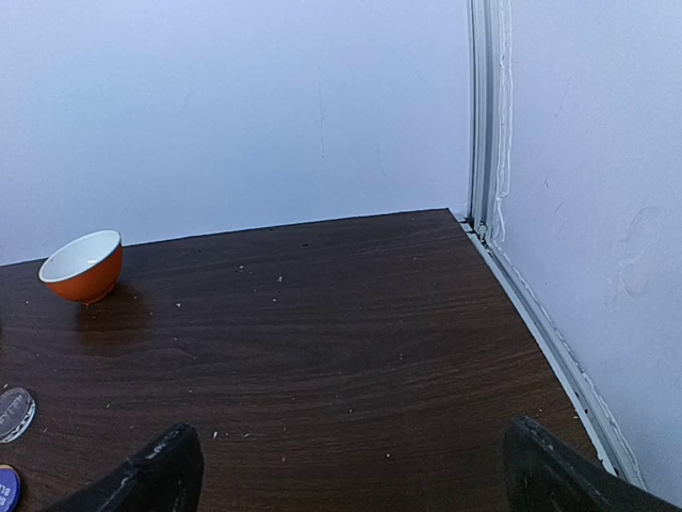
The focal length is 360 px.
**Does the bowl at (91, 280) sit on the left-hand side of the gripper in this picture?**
Yes.

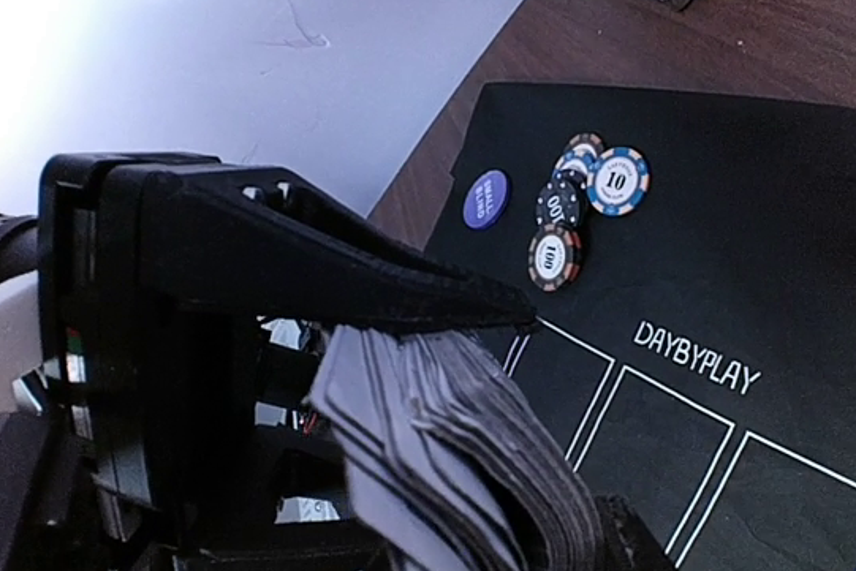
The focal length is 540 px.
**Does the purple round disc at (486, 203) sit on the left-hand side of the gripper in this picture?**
Yes.

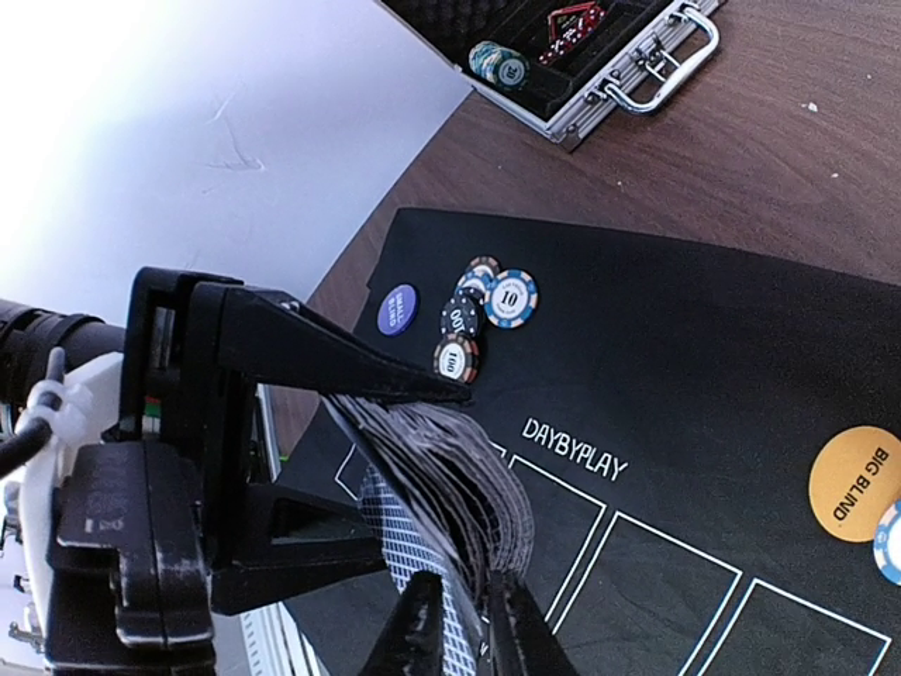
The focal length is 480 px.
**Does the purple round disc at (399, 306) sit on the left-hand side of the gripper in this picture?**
Yes.

